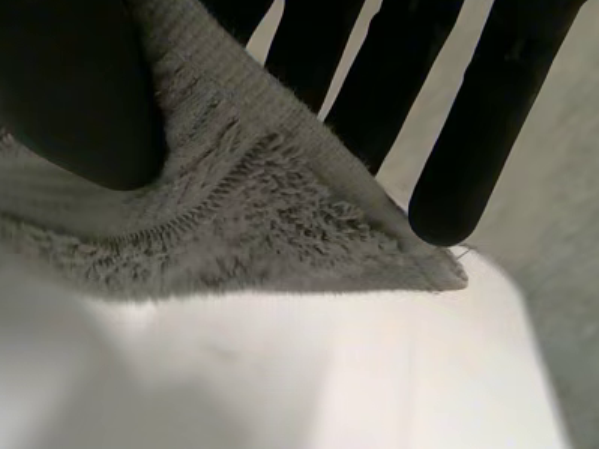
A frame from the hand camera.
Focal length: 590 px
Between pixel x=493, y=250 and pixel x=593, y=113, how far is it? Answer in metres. 0.170 meters
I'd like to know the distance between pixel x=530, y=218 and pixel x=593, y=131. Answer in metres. 0.105 meters
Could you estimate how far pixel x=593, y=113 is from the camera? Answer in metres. 0.584 meters
